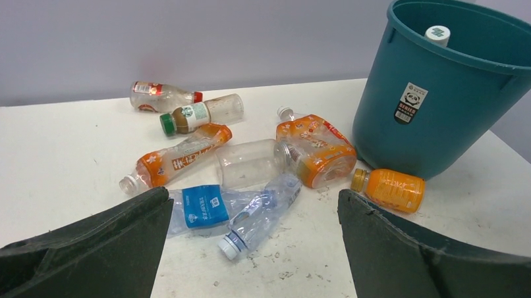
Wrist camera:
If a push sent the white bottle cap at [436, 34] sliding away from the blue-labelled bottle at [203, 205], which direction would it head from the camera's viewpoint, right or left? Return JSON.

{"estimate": "right"}

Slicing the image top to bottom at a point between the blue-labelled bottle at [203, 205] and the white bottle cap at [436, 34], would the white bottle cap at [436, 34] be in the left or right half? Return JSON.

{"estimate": "right"}

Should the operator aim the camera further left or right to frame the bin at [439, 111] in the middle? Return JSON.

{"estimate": "right"}

